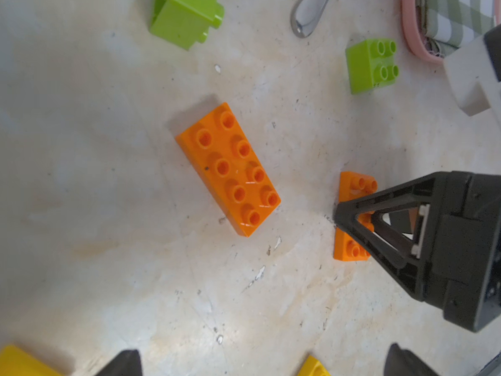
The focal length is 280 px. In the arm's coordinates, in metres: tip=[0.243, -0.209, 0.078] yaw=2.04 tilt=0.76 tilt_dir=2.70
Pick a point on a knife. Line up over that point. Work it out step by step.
Knife: at (307, 11)
Where the gripper would land: (182, 299)
Offset right in the picture ≈ 0.084 m
Offset up in the picture ≈ 0.164 m
Picture right, in the arm's axes = (cos(yaw), sin(yaw)) = (cos(2.04), sin(2.04)) = (-0.452, 0.892)
Picture up, in the arm's axes = (-sin(yaw), cos(yaw)) = (-0.892, -0.452)
Move = offset right × picture right + offset up × picture up = 0.084 × (-0.452, 0.892) + 0.164 × (-0.892, -0.452) = (-0.184, 0.001) m
Goal = tip + move = (0.243, -0.209) + (-0.184, 0.001) = (0.059, -0.208) m
Distance to move = √((-0.184)² + 0.001²) = 0.184 m
Lined up to begin with (within 0.02 m)? 0.184 ≥ 0.02, so no
